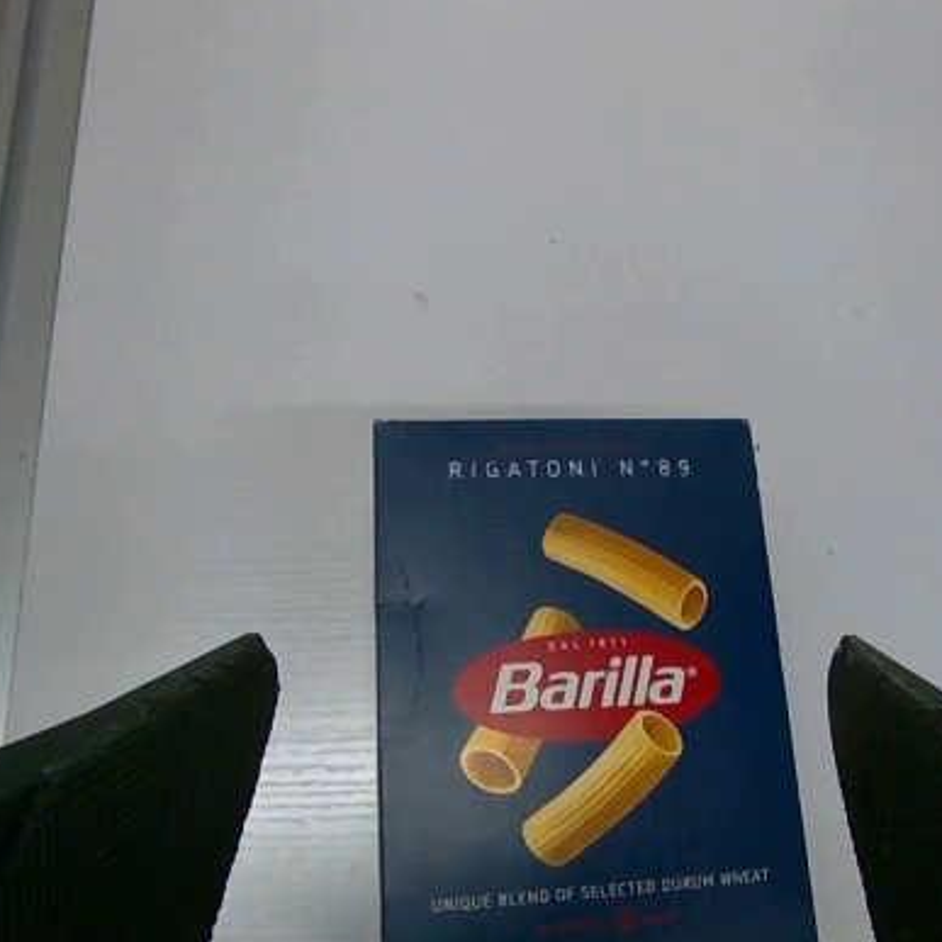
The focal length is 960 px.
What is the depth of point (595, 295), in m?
0.44
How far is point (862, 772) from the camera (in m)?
0.13
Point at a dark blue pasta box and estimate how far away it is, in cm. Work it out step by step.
Position in the image: (592, 845)
Opposite edges: (380, 724), (787, 716)
Size in the image = √((787 − 380)² + (724 − 716)²) = 407 px
Physical size ≈ 13.3 cm
Depth = focal length × physical size ÷ size in the image = 960 × 13.3 ÷ 407 = 31.4 cm
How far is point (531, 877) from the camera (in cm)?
29.0
